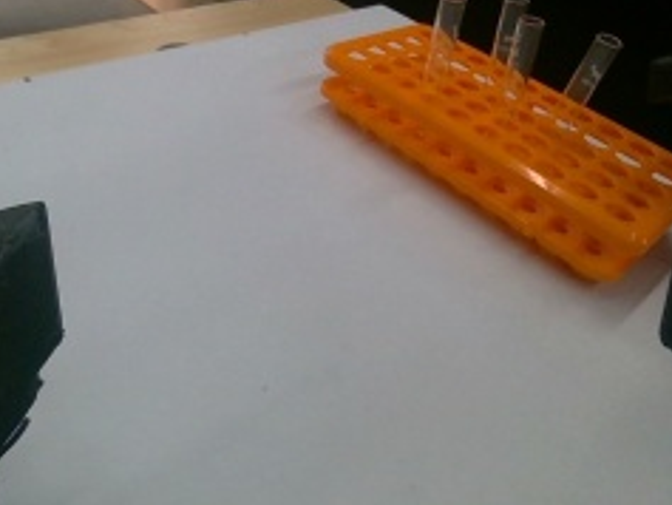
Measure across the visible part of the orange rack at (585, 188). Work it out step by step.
Actual span ≈ 23.8 cm
Edge pixels: (327, 54), (662, 234)
Apparent span = √((662 − 327)² + (234 − 54)²) = 380 px
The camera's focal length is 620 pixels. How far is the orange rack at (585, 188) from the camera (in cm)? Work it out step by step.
Distance = focal length × actual span ÷ apparent span = 620 × 23.8 ÷ 380 = 38.8 cm
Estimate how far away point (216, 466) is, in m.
0.23
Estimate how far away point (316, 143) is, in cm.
42.8
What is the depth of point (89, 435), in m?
0.23
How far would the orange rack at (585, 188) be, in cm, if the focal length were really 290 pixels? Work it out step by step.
Distance = focal length × actual span ÷ apparent span = 290 × 23.8 ÷ 380 = 18.2 cm
